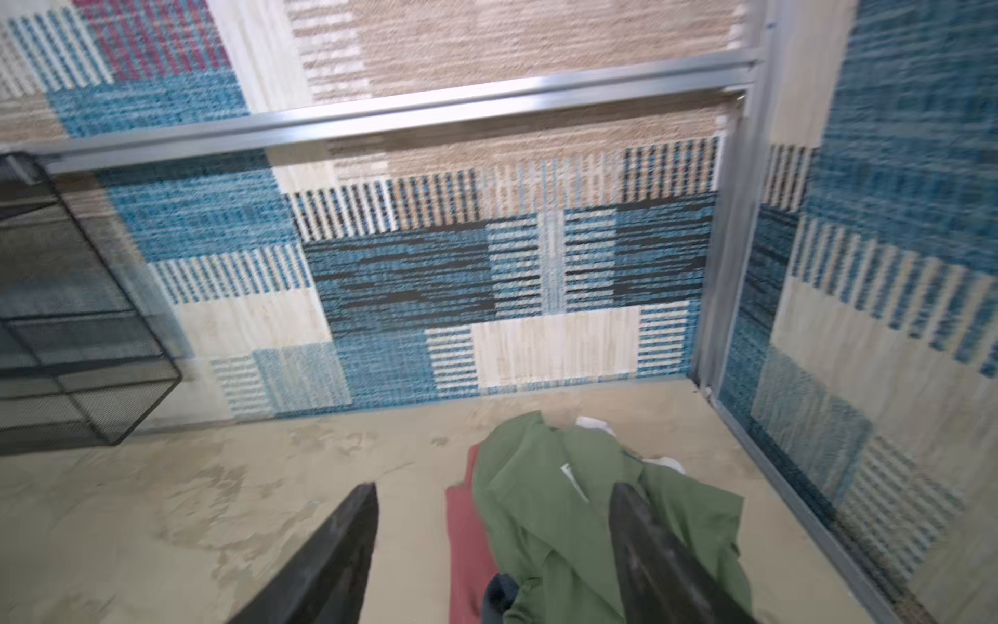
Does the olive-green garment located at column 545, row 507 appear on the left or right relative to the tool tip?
right
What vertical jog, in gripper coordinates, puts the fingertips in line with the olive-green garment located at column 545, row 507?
17.6 cm down
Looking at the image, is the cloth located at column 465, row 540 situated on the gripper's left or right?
left
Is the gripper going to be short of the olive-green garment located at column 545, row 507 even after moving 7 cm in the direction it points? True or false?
True
